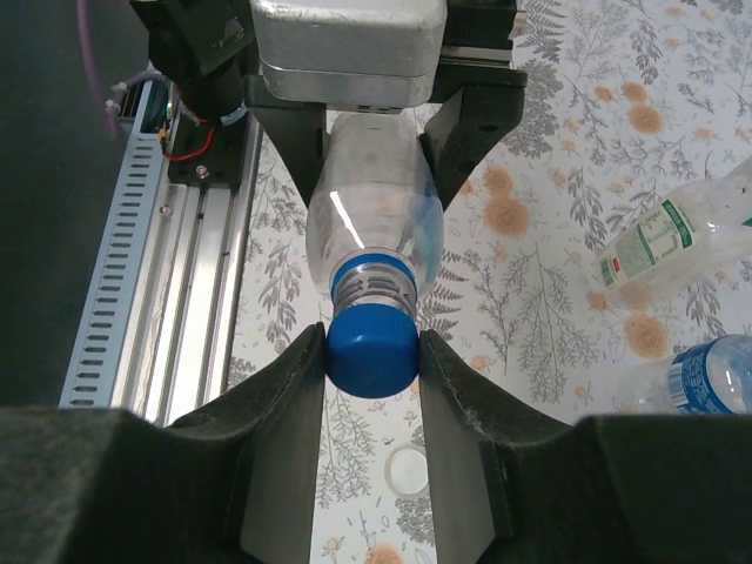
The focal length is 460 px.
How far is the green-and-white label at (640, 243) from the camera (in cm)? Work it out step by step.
Physical size ≈ 3.7 cm
Opposite edges: (629, 229), (657, 263)
Apparent size = √((657 - 629)² + (263 - 229)²) = 44 px
Depth = focal length × physical size / apparent size = 460 × 3.7 / 44 = 38.7 cm
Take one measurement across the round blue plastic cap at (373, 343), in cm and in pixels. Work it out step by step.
Physical size ≈ 3.0 cm
Opposite edges: (373, 304), (373, 397)
Apparent size = 397 - 304 = 93 px
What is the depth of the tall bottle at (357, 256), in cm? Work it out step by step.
Physical size ≈ 5.2 cm
Opposite edges: (308, 256), (440, 256)
Apparent size = 440 - 308 = 132 px
Depth = focal length × physical size / apparent size = 460 × 5.2 / 132 = 18.1 cm
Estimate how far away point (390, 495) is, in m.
0.367
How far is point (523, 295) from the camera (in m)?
0.437
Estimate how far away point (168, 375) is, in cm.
39.1
